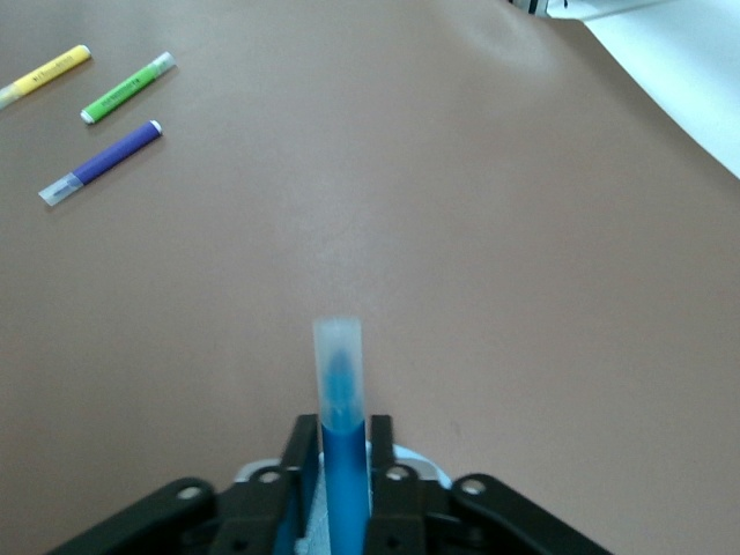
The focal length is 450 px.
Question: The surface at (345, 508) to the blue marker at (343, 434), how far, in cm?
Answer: 2.6 cm

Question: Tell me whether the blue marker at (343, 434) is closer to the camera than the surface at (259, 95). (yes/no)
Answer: Yes

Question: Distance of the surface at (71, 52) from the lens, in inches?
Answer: 21.7 in

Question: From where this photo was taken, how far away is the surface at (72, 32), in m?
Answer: 0.608 m

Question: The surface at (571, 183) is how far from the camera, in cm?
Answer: 38.8 cm

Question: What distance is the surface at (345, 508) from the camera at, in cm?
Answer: 14.9 cm

